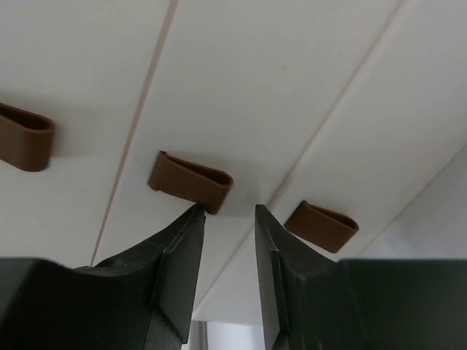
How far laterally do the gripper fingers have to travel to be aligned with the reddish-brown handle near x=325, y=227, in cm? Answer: Right: 5.2 centimeters
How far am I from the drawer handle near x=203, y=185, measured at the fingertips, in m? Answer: Approximately 0.025 meters
